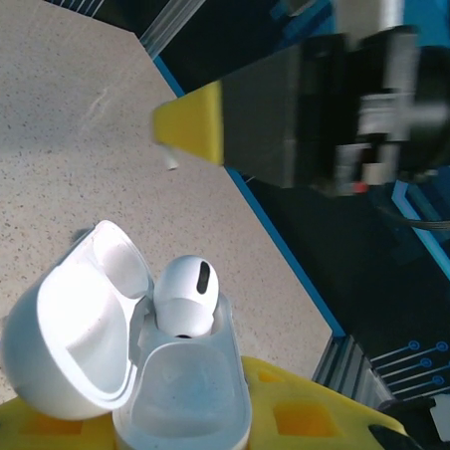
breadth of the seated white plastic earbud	0.015 m
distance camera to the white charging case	0.061 m
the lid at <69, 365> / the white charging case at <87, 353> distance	0.009 m
